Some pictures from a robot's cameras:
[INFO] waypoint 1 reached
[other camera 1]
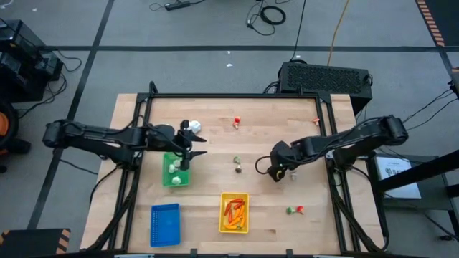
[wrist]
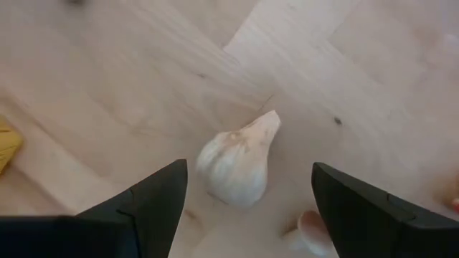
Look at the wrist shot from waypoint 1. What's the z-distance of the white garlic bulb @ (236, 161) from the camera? 137 mm
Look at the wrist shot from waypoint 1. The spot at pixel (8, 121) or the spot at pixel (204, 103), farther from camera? The spot at pixel (8, 121)
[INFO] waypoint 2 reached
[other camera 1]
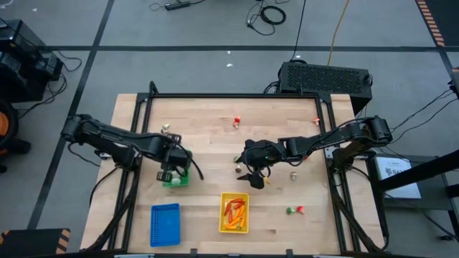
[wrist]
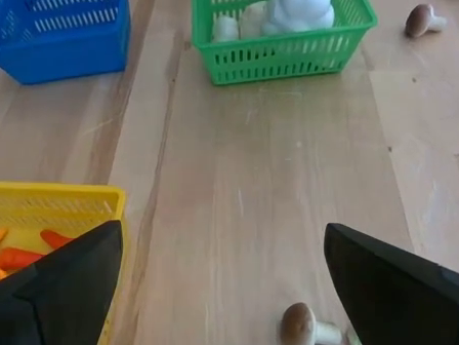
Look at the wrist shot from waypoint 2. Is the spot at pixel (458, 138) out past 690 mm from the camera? No
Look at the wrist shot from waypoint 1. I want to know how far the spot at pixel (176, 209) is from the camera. 90 mm
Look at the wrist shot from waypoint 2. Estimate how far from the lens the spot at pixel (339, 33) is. 285 mm
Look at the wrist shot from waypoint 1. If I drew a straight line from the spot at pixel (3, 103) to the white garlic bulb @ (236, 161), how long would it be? 205 mm
